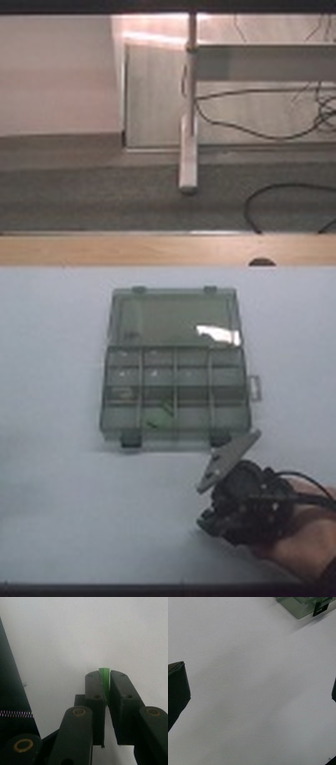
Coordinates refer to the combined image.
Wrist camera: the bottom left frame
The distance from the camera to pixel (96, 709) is 8 cm.
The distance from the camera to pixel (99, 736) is 8 cm.
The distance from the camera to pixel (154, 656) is 13 cm.
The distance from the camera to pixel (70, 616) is 14 cm.
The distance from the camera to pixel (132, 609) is 14 cm.
